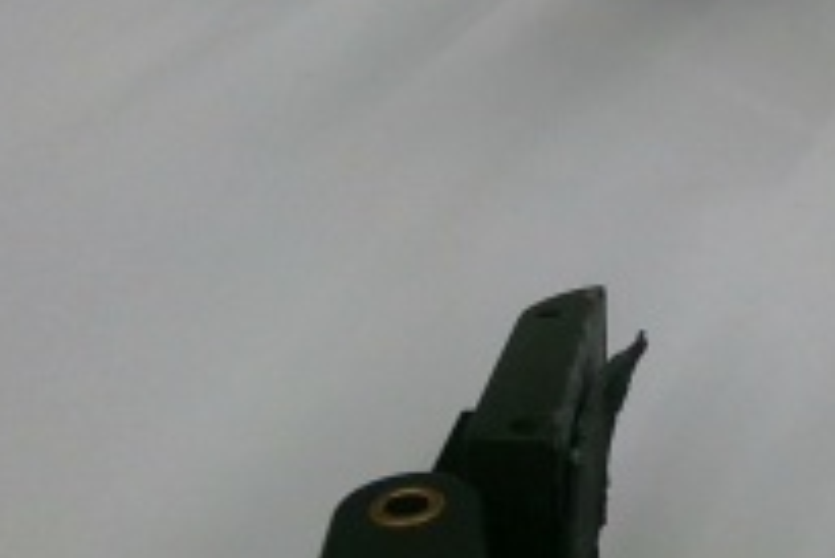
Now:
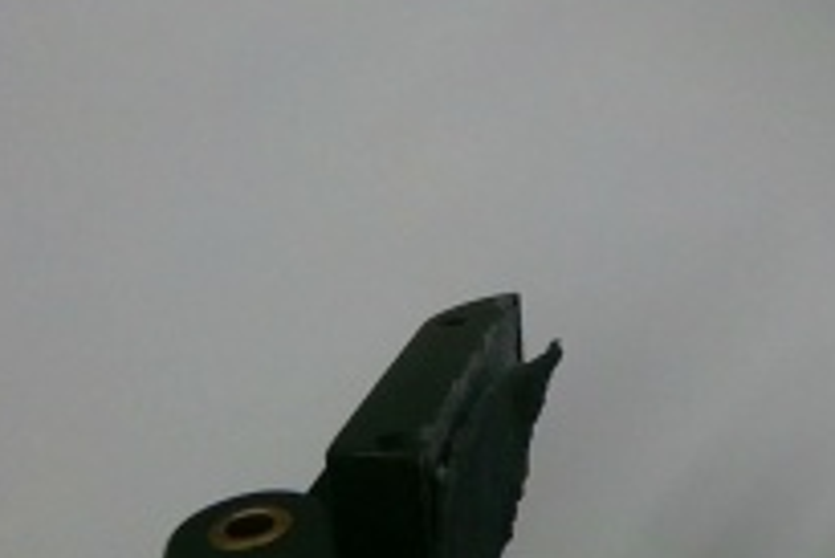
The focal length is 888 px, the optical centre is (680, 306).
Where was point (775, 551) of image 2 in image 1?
out of view
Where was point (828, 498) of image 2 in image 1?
out of view
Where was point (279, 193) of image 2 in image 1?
out of view
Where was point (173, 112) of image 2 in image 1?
out of view
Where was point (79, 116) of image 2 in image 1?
out of view
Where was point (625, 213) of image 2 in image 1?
[408, 404]
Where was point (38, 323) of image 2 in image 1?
out of view
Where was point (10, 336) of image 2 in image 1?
out of view
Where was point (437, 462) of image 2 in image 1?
on the gripper
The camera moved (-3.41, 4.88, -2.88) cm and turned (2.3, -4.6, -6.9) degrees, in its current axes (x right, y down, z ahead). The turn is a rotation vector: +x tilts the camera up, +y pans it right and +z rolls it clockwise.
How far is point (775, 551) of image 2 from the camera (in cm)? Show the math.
Match in image 1: out of view, so can't triangulate
Depth ~ 18.5 cm
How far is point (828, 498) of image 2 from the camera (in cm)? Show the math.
Match in image 1: out of view, so can't triangulate
Depth ~ 19.3 cm
